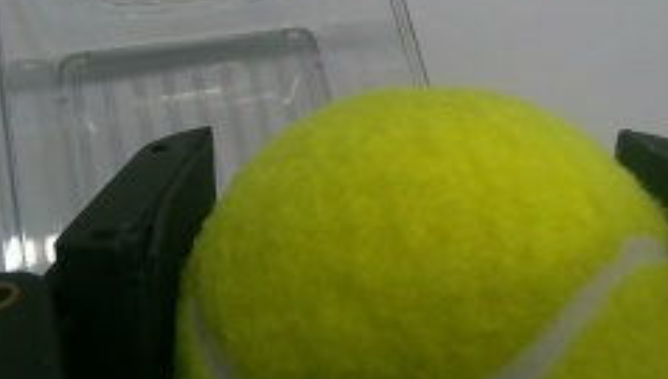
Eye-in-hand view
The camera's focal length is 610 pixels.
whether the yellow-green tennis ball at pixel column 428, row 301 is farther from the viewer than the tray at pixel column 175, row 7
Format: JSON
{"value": false}
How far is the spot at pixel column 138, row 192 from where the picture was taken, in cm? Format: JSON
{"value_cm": 8.4}
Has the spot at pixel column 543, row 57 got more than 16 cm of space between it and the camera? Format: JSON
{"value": true}
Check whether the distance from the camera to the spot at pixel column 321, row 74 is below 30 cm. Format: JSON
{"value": true}
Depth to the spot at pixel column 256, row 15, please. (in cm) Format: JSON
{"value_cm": 23.3}
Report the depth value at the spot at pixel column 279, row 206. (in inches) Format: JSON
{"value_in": 2.8}
